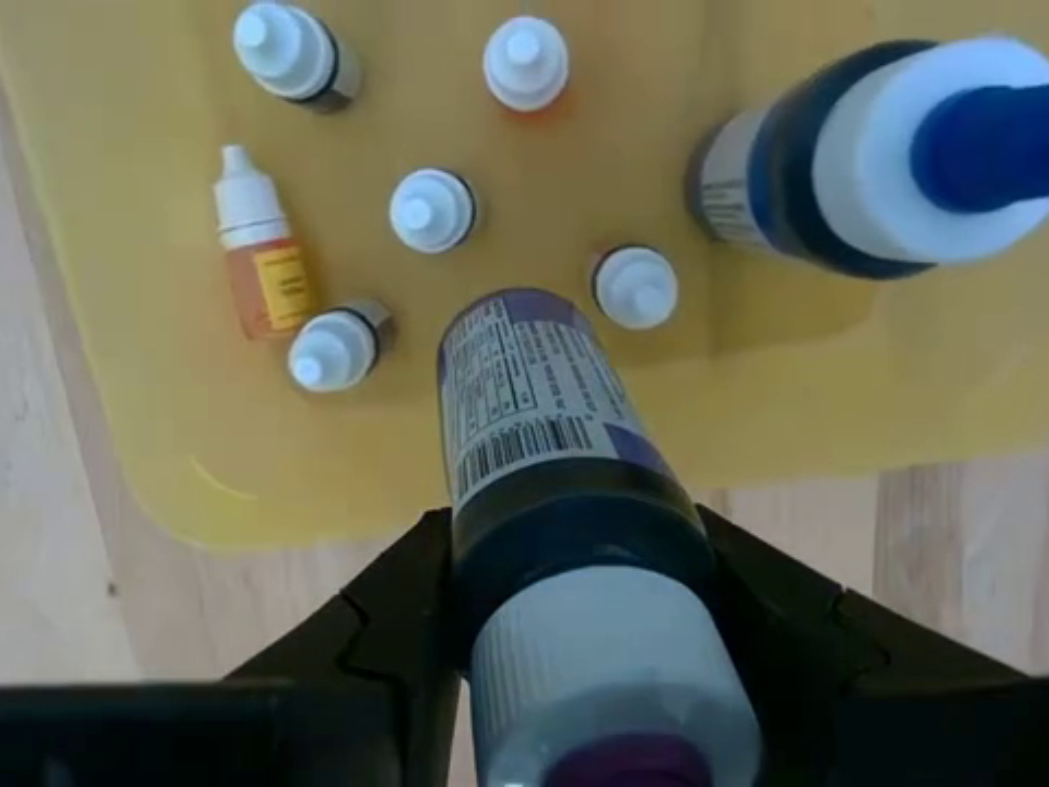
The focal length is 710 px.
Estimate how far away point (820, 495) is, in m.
0.205
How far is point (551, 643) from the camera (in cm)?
7.0
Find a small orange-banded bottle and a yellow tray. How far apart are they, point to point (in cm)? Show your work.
Small orange-banded bottle: pixel (276, 298), depth ≈ 18.5 cm
Yellow tray: pixel (816, 372), depth ≈ 19.4 cm
Difference across the image ≈ 14.7 cm
Depth difference = 19.4 - 18.5 = 0.9 cm
Straight-line distance = √(difference across the image² + depth difference²) = √(14.7² + 0.9²) = 14.7 cm
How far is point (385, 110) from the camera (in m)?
0.181
